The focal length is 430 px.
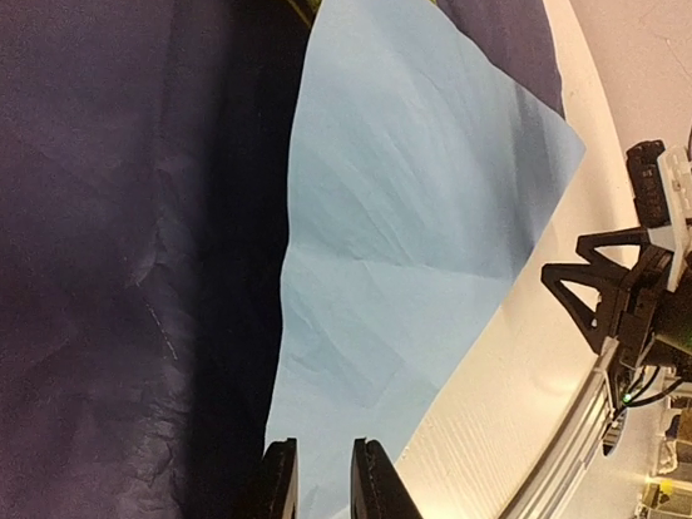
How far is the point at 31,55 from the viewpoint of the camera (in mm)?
130

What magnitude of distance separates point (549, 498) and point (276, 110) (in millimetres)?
430

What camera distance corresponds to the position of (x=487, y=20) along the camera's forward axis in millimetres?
315

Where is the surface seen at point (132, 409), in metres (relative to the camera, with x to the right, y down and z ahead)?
(-0.090, 0.064, 0.158)

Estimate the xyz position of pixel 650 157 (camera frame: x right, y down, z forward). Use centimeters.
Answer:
(18.7, -6.0, 21.1)

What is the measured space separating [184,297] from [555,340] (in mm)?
337

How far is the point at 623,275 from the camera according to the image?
24.2cm

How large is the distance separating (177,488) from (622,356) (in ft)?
0.924

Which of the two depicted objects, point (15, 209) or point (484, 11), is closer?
point (15, 209)

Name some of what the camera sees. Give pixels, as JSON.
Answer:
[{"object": "paper", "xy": [416, 197]}]

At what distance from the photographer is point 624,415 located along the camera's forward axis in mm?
473

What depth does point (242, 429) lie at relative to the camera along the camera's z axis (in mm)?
188

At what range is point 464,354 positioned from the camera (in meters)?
0.282

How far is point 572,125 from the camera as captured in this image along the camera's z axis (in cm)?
40.3

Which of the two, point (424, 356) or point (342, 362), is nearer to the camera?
point (342, 362)

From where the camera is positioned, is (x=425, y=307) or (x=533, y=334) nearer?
(x=425, y=307)

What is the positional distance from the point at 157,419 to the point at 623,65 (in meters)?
0.659

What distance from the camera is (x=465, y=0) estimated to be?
0.980 feet
